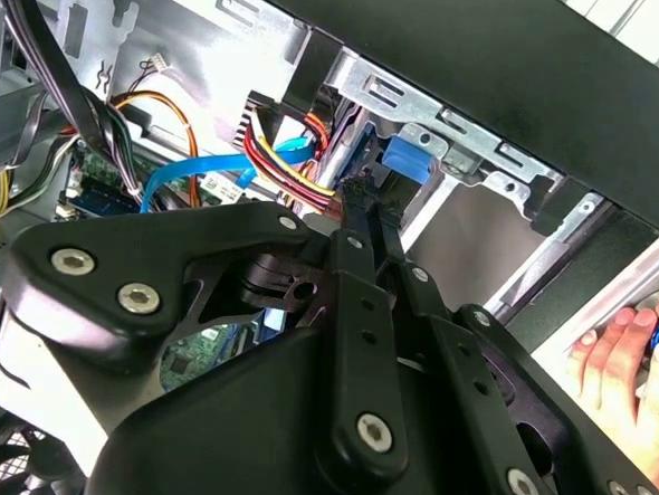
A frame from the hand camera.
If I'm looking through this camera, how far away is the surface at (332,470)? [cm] Its depth is about 6.0 cm.
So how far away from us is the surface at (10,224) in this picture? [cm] 33.0 cm, roughly.
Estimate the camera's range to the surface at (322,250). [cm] 12.1 cm.
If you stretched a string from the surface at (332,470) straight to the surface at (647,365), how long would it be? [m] 0.392 m
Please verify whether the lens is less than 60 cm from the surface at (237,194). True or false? true
